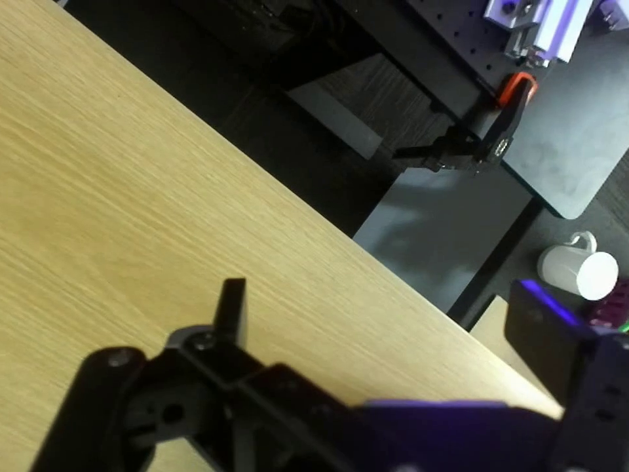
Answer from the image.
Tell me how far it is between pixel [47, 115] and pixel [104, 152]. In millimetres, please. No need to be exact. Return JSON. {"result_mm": 49}
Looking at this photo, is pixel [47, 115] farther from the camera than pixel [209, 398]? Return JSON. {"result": true}
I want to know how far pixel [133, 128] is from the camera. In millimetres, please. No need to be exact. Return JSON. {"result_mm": 383}
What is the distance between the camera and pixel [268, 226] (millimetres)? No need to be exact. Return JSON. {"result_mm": 432}
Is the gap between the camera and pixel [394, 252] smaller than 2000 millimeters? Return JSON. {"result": true}
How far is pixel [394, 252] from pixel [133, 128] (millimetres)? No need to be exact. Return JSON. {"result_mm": 794}
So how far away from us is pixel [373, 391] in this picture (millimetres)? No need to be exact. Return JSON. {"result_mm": 496}
